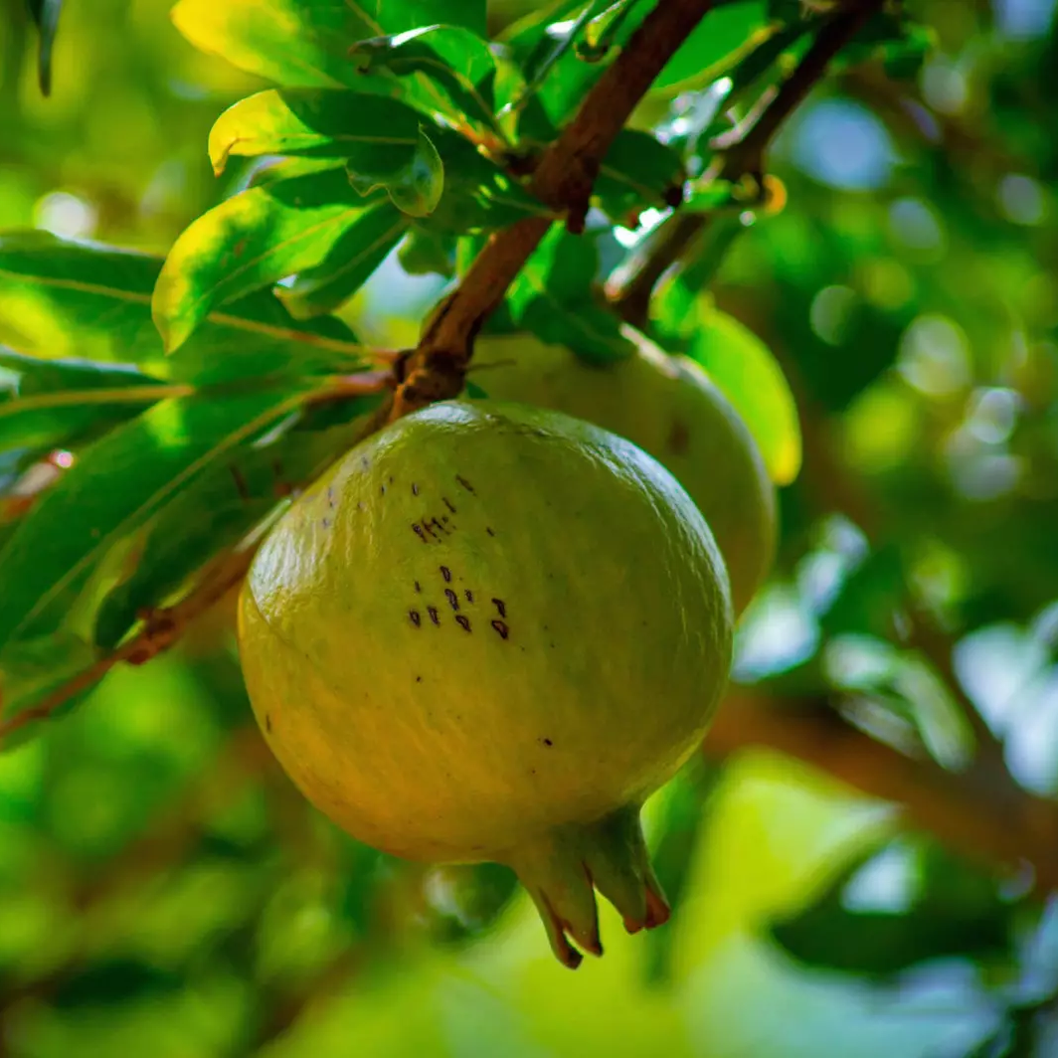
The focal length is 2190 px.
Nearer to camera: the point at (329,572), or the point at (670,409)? point at (329,572)
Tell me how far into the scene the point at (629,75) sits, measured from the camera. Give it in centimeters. 31.2
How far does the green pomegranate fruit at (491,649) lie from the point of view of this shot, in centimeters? 28.2
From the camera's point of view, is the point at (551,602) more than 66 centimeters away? no
